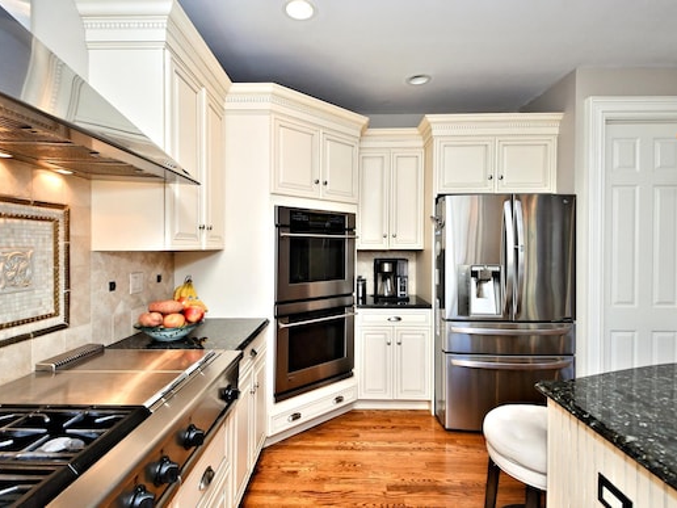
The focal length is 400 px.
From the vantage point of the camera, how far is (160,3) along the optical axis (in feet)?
4.98

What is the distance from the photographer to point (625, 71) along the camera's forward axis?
289 centimetres

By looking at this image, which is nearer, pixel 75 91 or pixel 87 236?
pixel 75 91

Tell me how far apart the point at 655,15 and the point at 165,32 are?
99.0 inches

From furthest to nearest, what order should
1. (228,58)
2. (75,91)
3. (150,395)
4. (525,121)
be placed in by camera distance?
(525,121) > (228,58) > (150,395) > (75,91)

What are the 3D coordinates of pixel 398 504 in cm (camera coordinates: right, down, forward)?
(30, 127, 205)

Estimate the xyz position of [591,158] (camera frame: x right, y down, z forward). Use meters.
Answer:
(1.70, -0.65, 2.84)

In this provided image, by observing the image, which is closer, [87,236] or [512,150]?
[87,236]

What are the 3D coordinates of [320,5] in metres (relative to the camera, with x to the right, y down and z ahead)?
(-0.10, -1.26, 2.03)

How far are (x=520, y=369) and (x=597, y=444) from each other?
196 centimetres

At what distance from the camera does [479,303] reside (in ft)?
9.52

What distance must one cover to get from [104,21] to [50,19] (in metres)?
0.24

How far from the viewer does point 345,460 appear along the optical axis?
7.99 feet

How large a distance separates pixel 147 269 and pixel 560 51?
112 inches

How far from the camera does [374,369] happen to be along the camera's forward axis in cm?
316

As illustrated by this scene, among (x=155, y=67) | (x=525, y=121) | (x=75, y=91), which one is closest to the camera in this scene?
(x=75, y=91)

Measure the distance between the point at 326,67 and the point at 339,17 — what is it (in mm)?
617

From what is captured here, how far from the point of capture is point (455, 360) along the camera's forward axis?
2922 mm

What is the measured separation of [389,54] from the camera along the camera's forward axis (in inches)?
102

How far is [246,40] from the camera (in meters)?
2.36

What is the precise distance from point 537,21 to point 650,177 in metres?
1.41

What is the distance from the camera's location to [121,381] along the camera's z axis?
1261 mm

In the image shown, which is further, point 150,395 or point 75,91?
point 150,395
